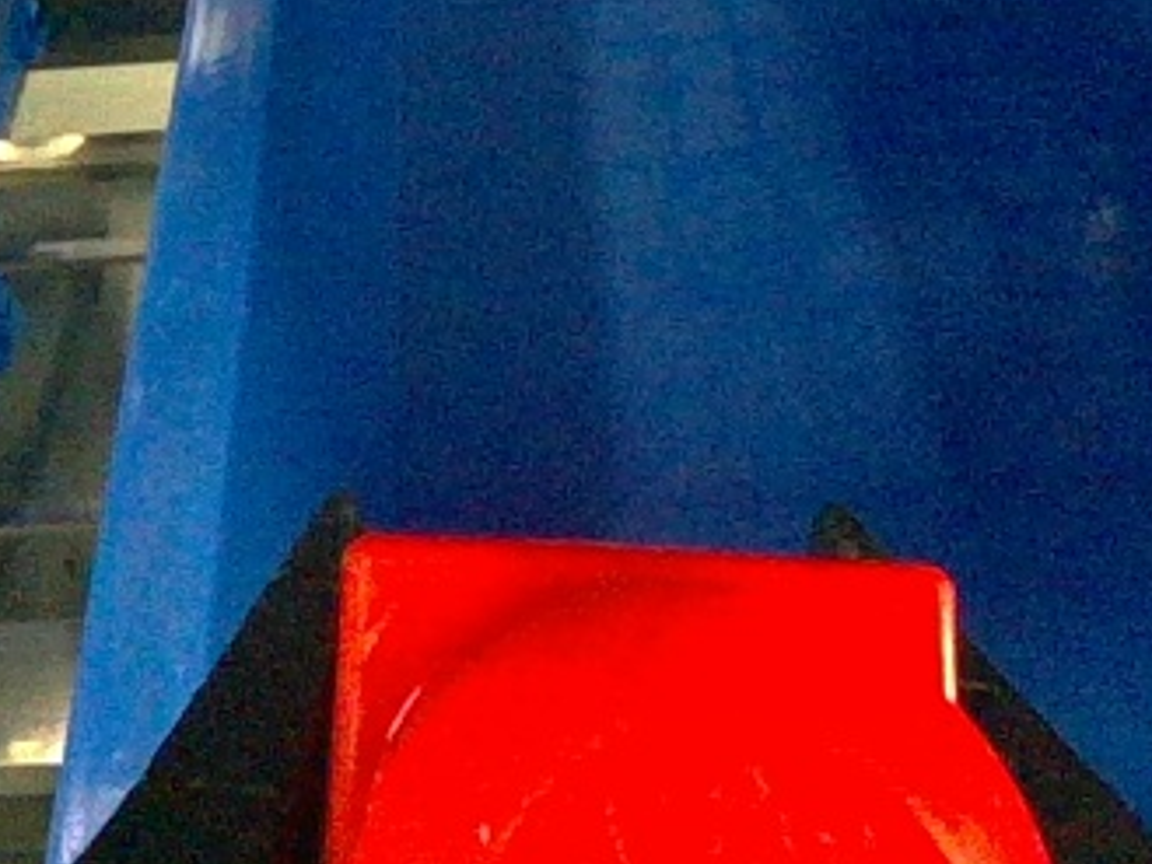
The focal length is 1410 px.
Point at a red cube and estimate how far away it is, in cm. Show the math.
Pixel: (674, 806)
Edge pixels: (330, 785), (1017, 785)
Span in the image = 1017 - 330 = 687 px
Actual span ~ 3.1 cm
Distance = focal length * actual span / span in the image = 1410 * 3.1 / 687 = 6.4 cm
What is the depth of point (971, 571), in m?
0.36
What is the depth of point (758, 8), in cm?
51.8
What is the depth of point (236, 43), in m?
0.27
